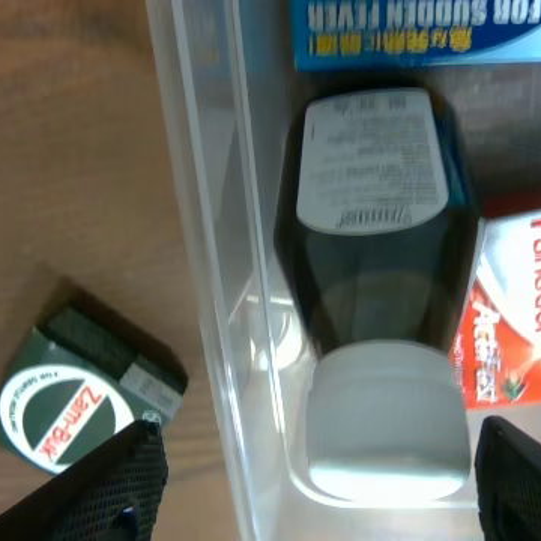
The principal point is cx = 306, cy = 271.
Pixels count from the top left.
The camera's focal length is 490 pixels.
### With axes x right, y down, z forward, give the vector in inches that goes from the camera to the small dark bottle.
(0.6, -0.5, 4.3)

